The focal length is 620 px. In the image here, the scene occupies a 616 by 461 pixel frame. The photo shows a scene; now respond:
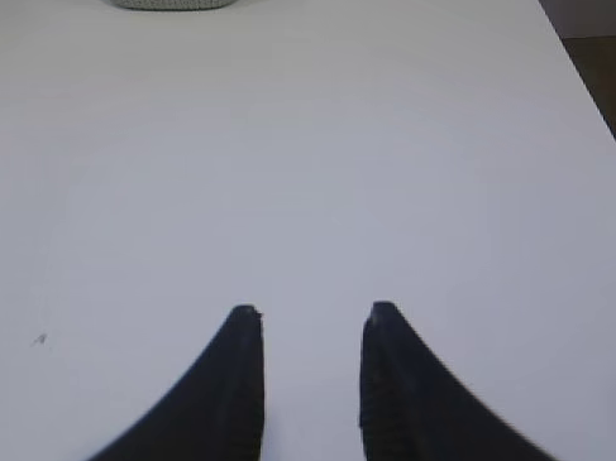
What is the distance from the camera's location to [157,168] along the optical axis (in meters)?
0.431

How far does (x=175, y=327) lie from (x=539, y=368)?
0.208 meters

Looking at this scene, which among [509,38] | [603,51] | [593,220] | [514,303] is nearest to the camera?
[514,303]

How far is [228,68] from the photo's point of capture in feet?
1.621

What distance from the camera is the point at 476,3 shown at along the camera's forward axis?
0.550m

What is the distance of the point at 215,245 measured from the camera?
1.301 ft

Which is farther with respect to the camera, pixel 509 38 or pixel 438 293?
pixel 509 38

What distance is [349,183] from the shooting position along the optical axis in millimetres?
428

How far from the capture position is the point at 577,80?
0.492 m

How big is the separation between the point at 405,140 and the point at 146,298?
0.700 ft

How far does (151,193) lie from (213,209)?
44 millimetres

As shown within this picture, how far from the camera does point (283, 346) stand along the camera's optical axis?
1.178 feet

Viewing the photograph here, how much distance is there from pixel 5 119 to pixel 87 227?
0.408 feet

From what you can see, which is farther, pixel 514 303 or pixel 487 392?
pixel 514 303

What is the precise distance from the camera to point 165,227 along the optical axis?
403mm

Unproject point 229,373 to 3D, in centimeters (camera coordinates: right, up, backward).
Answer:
(-1.1, -2.1, -9.2)

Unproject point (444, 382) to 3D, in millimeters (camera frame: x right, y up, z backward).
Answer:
(19, -21, -89)

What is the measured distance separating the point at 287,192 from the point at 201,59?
0.508 ft

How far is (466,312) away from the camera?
0.373m

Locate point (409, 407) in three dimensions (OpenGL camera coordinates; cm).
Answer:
(1.3, -2.3, -8.3)

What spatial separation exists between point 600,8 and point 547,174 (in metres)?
1.418

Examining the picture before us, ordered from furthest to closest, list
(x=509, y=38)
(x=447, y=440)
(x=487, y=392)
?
(x=509, y=38), (x=487, y=392), (x=447, y=440)
